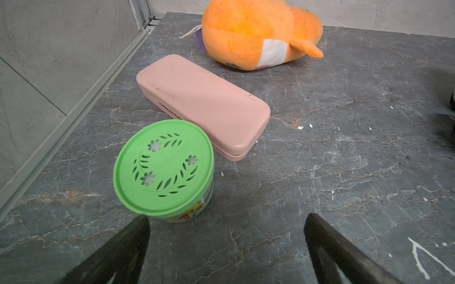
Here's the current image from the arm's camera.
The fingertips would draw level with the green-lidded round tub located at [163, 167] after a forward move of 1.1in.
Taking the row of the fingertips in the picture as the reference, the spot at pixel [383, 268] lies below it.
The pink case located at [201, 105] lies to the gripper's left.
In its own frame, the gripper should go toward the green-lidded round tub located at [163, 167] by 1.7in to the left and 0.8in up.
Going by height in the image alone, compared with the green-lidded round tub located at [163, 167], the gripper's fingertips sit lower.
